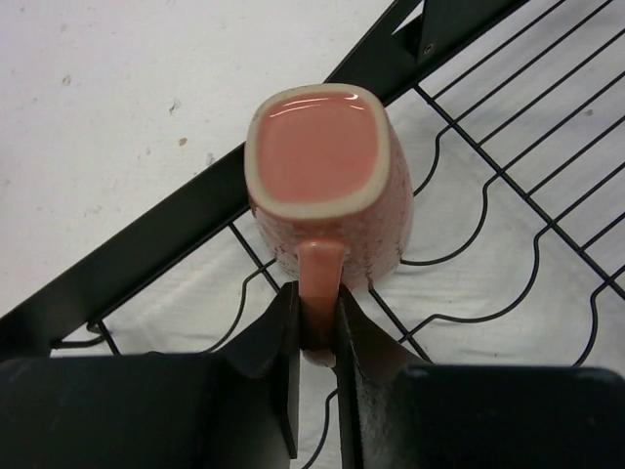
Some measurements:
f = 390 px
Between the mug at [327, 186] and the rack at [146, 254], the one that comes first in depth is the mug.
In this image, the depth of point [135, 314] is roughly 0.223 m.
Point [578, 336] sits 0.181 m from the camera.
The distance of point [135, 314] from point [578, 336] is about 0.235 m.
